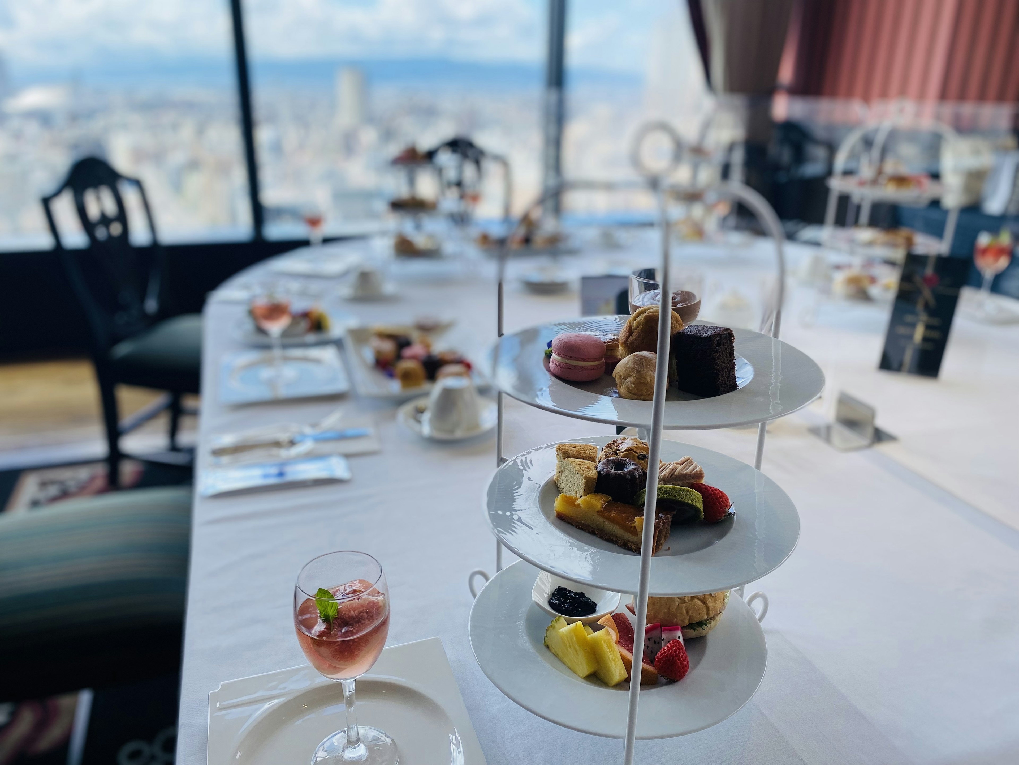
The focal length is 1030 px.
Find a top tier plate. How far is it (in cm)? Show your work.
Location: (594, 402)
Edges: (490, 368), (820, 390)
Span in pixels = √((820 - 490)² + (390 - 368)²) = 331 px
True span ≈ 28.1 cm
Depth = focal length × true span / span in pixels = 1030 × 28.1 / 331 = 87.4 cm
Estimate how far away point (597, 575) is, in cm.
87.6
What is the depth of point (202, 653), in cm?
102.1
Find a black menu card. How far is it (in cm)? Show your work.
Location: (923, 313)
Edges: (905, 371), (942, 255)
Span in pixels = √((942 - 905)² + (371 - 255)²) = 122 px
True span ≈ 18.7 cm
Depth = focal length × true span / span in pixels = 1030 × 18.7 / 122 = 157.9 cm
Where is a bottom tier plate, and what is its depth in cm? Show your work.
Location: (591, 698)
Edges: (471, 645), (754, 692)
Span in pixels = √((754 - 471)² + (692 - 645)²) = 287 px
True span ≈ 26.3 cm
Depth = focal length × true span / span in pixels = 1030 × 26.3 / 287 = 94.4 cm
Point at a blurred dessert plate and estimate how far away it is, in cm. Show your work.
Location: (401, 360)
Edges: (348, 356), (487, 381)
Span in pixels = √((487 - 348)² + (381 - 356)²) = 141 px
True span ≈ 22.3 cm
Depth = focal length × true span / span in pixels = 1030 × 22.3 / 141 = 162.9 cm
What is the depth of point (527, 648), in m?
0.966
